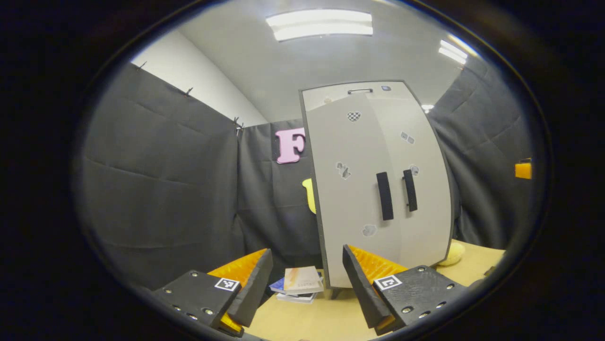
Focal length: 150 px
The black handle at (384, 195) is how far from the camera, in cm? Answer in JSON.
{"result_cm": 40.3}
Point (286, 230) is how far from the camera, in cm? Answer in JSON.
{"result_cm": 100.0}
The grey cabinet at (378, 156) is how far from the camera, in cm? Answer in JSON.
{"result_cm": 45.1}
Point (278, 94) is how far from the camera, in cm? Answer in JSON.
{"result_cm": 231.5}
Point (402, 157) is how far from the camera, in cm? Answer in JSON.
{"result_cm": 42.4}
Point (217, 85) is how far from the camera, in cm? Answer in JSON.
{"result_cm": 144.0}
